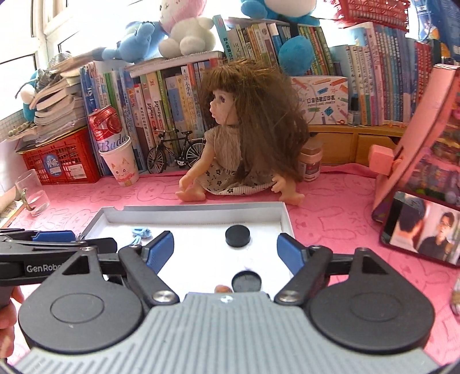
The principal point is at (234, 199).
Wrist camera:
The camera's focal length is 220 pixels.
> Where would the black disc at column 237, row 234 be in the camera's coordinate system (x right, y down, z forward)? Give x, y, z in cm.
[1.3, 6.6, 27.5]
